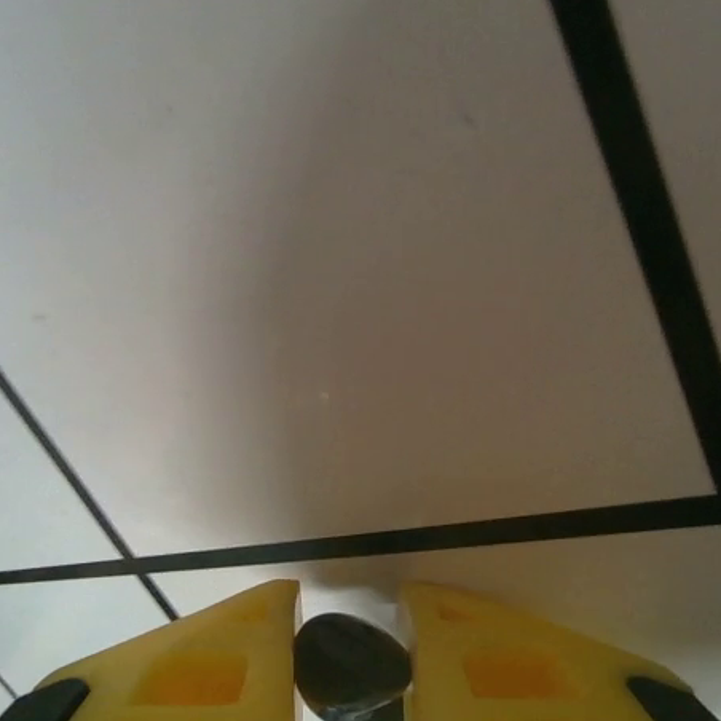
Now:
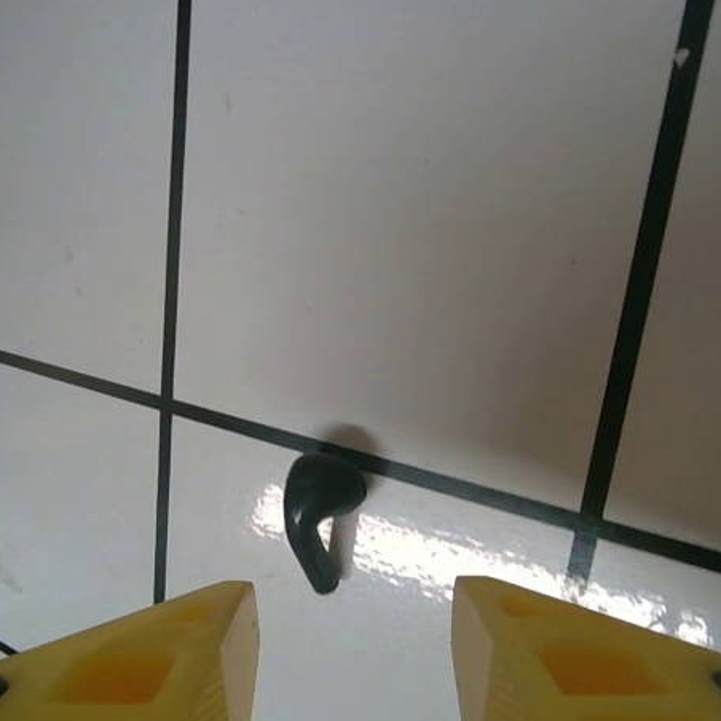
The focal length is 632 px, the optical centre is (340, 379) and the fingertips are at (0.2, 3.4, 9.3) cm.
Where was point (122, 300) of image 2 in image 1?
[13, 476]
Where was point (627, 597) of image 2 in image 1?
out of view
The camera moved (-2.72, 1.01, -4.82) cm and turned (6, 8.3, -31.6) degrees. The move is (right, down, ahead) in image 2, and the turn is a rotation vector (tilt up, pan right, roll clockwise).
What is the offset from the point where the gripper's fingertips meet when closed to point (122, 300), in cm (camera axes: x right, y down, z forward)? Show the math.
Same point in image 1: (13, 476)
Lens distortion: small
Corrected for the turn = (13, 476) rotated by (-6, -8.3, 31.6) degrees = (-133, 321)
Disparity in x = -133 - 122 = -255 px
Pixels from centre = -133 - 340 = -473 px
Depth = (focal length * move right - pixels from centre * move ahead) / disparity = (632 * (-2.72) - (-473) * (-4.82)) / (-255) = (-1719.04 - 2279.86) / (-255) = -3998.9 / (-255) = 15.7 cm
Right of the camera = (x - centre x) * depth / focal length = (122 - 340) * 15.7 / 632 = -5.4 cm
Down from the camera = (y - centre y) * depth / focal length = (300 - 379) * 15.7 / 632 = -2.0 cm
Offset = (right, down, depth) - fingertips = (-5.4, -2.0, 15.7) - (0.2, 3.4, 9.3) = (-5.6, -5.4, 6.4) cm
Between the fingers? no
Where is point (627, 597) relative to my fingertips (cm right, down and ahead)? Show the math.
Same point in image 1: out of view, so can't triangulate
Estimated depth ≈ 11.2 cm
Right of the camera = (x - centre x) * depth / focal length = (627 - 340) * 11.2 / 632 = 5.1 cm
Down from the camera = (y - centre y) * depth / focal length = (597 - 379) * 11.2 / 632 = 3.9 cm
Offset = (right, down, depth) - fingertips = (5.1, 3.9, 11.2) - (0.2, 3.4, 9.3) = (4.9, 0.5, 1.9) cm
Between the fingers? no
